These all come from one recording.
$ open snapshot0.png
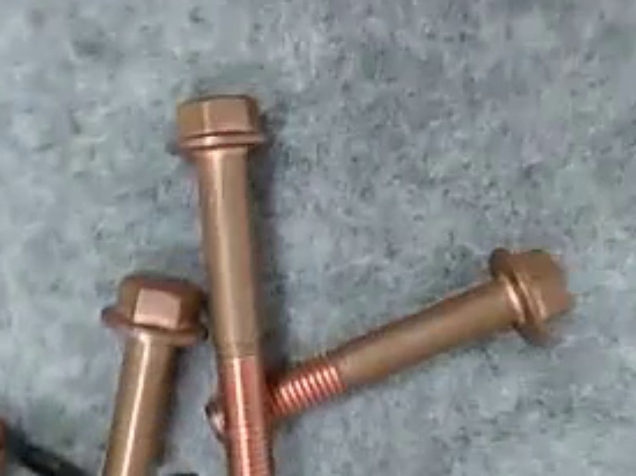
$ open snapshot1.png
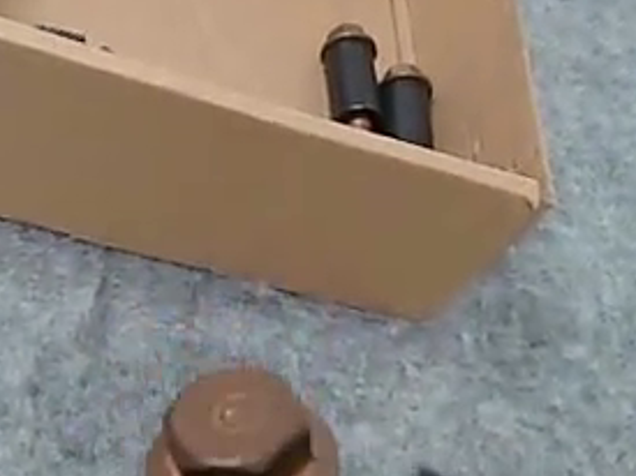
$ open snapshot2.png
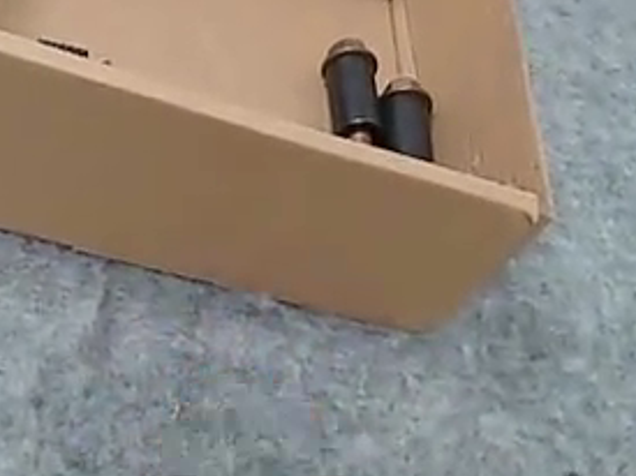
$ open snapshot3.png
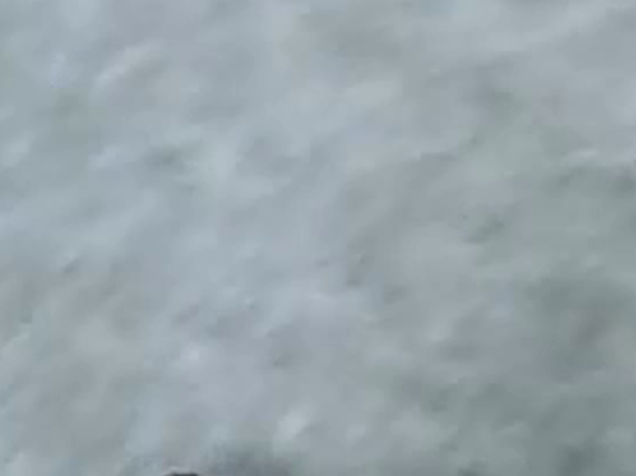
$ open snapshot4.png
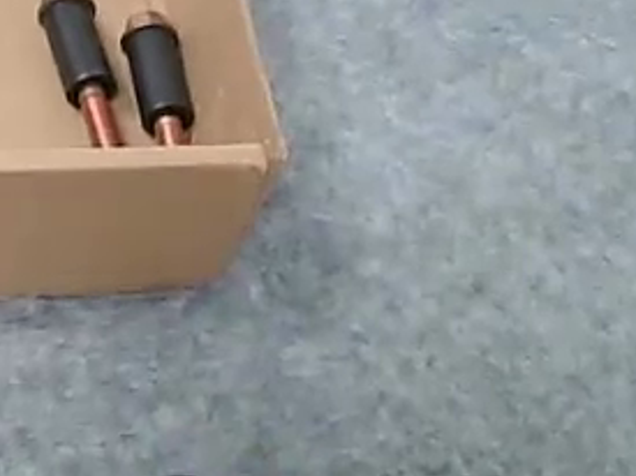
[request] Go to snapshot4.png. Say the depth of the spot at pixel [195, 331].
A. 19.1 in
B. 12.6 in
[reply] B. 12.6 in
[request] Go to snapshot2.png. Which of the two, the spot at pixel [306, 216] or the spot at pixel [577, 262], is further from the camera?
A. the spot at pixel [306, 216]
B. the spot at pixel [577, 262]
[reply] B. the spot at pixel [577, 262]
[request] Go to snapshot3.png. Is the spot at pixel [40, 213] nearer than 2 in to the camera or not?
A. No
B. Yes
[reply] A. No
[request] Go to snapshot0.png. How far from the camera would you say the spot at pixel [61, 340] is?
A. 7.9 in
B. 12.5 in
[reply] A. 7.9 in
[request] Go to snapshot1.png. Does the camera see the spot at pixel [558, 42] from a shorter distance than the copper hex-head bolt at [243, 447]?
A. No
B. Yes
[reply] A. No
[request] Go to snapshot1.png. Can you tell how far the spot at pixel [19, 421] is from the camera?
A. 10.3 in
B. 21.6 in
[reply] A. 10.3 in
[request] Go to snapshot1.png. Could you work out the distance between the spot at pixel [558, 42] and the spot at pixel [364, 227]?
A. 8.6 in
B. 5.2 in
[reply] A. 8.6 in
